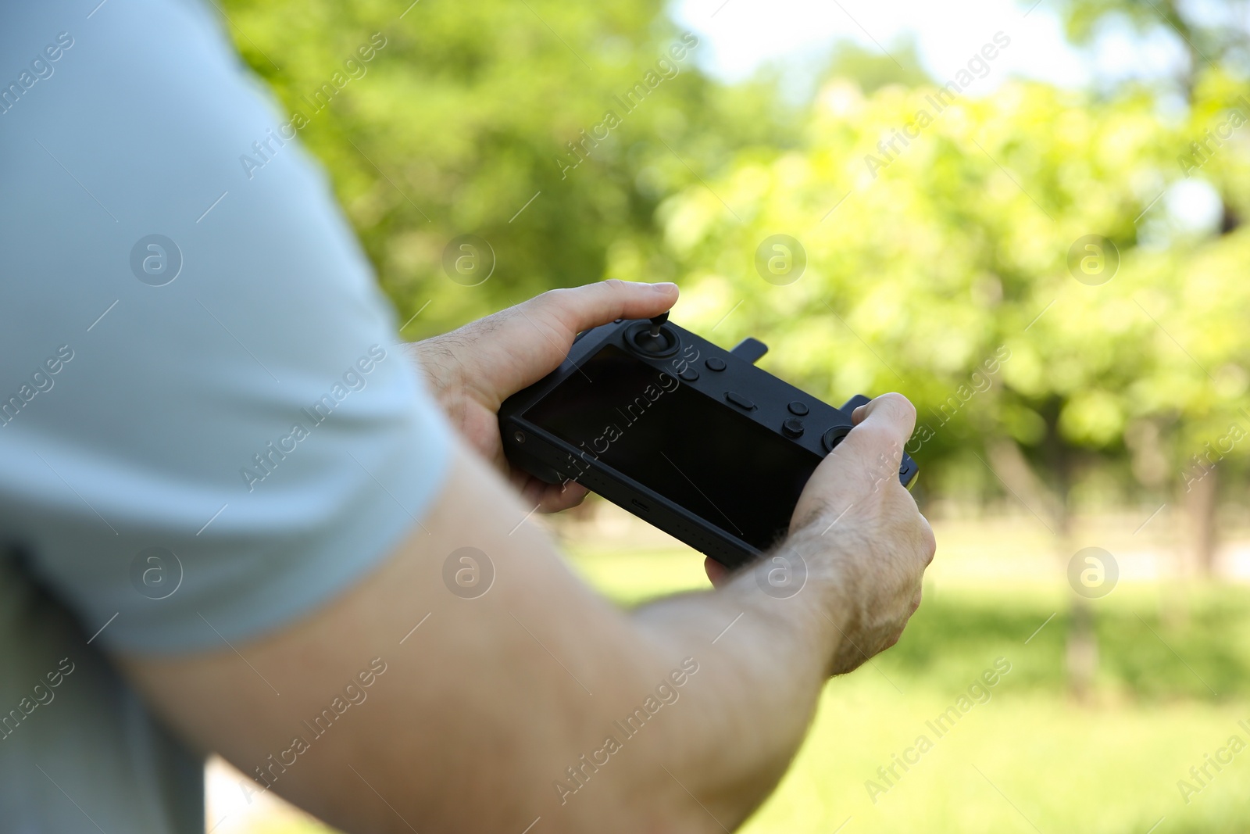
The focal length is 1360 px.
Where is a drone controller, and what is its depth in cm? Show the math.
Location: (679, 433)
Edge pixels: (514, 395), (908, 485)
Apparent size = √((908 - 514)² + (485 - 395)²) = 404 px
Physical size ≈ 15.8 cm
Distance = focal length × physical size / apparent size = 1360 × 15.8 / 404 = 53.2 cm
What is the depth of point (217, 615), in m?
0.286
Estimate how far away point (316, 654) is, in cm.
28.9
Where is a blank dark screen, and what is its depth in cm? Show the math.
Location: (680, 445)
Edge pixels: (560, 383), (795, 502)
Apparent size = √((795 - 560)² + (502 - 383)²) = 263 px
Physical size ≈ 10.3 cm
Distance = focal length × physical size / apparent size = 1360 × 10.3 / 263 = 53.3 cm
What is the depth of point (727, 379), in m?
0.551
